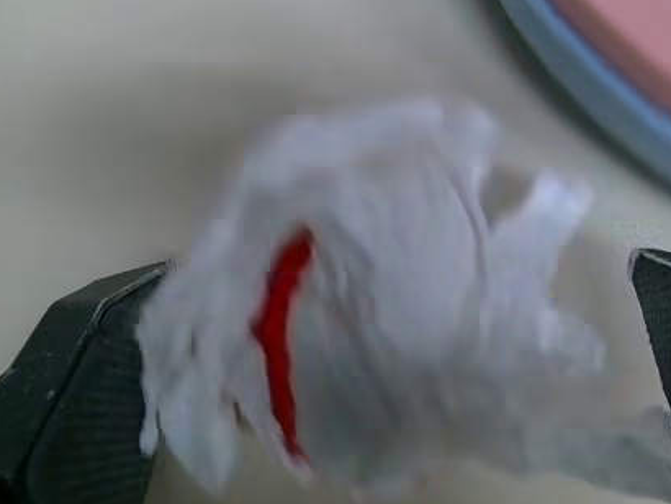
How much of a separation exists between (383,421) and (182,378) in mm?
25

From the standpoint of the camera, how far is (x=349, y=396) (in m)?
0.078

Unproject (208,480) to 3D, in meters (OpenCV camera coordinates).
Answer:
(-0.015, 0.028, 0.080)

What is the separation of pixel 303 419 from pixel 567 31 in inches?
3.47

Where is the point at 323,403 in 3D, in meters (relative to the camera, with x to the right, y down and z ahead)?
(-0.001, 0.018, 0.078)

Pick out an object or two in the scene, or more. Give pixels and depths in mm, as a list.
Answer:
- crumpled white wrapper [382, 328]: 79 mm

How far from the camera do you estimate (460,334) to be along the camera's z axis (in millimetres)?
82

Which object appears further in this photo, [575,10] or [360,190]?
[575,10]

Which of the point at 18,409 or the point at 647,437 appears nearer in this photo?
the point at 18,409

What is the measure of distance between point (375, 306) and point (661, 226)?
0.072 m

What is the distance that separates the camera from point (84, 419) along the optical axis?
0.066 meters

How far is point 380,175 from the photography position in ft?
0.273

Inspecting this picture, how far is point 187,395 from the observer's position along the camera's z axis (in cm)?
7.7

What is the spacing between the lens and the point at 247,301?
78 millimetres

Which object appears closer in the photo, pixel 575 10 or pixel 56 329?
pixel 56 329

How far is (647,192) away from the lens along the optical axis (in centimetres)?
12.5

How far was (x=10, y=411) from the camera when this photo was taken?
0.062m

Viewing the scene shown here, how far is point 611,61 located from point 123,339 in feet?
0.316
